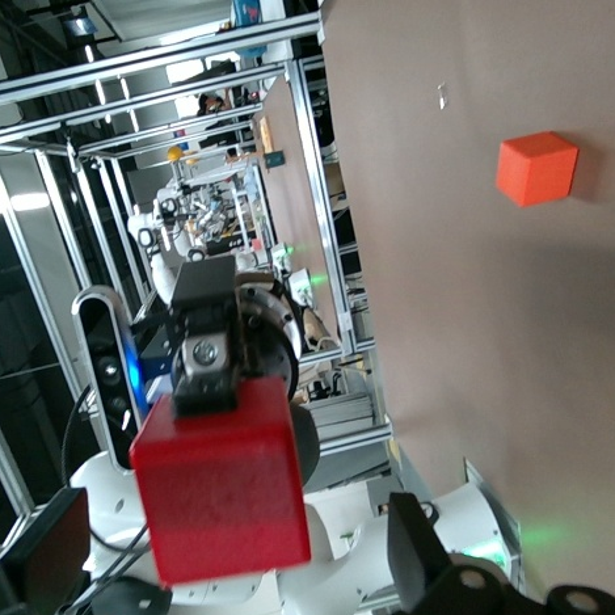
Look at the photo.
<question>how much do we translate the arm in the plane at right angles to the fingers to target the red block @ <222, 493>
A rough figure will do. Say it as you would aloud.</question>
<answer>Zero centimetres left; one centimetre up.</answer>
